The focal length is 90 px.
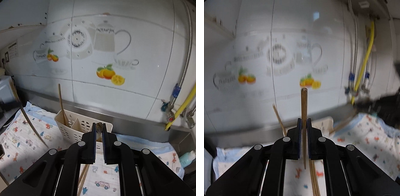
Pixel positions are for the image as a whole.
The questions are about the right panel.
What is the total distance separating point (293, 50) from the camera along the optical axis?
29.4 cm

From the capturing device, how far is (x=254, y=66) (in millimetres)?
264

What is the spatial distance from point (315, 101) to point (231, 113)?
0.370m

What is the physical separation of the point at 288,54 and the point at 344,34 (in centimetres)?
30.4

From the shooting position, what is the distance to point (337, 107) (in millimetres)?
490

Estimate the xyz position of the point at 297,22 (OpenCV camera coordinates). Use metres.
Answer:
(-0.020, -0.269, 0.251)

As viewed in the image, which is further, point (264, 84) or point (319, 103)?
point (319, 103)

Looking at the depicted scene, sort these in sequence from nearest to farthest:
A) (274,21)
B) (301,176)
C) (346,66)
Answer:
(274,21) < (301,176) < (346,66)

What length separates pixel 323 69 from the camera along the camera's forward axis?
0.374m

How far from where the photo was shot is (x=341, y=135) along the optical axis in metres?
0.439

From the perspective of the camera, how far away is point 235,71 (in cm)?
24.2

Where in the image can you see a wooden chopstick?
[304,105]

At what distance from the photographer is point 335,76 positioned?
414 millimetres

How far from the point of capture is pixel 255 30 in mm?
213

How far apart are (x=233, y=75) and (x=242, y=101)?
3.95 inches

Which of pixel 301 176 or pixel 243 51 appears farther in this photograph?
pixel 301 176

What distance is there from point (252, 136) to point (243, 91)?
0.192m

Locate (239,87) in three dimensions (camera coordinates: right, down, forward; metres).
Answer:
(-0.218, -0.035, 0.268)
